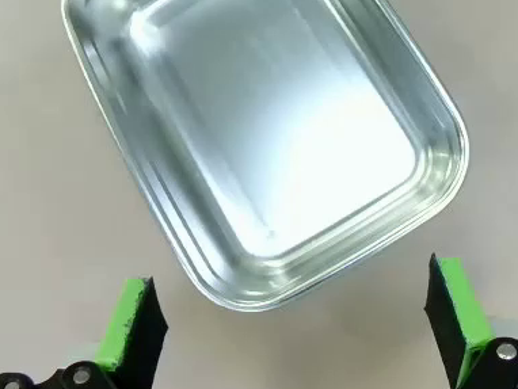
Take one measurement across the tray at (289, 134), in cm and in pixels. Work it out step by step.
True span ≈ 12.9 cm
Opposite edges: (129, 167), (386, 3)
Span in pixels = √((386 − 129)² + (167 − 3)²) = 305 px
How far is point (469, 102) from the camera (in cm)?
24.2
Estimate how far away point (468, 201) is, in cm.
23.6
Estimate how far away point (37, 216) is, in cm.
26.6
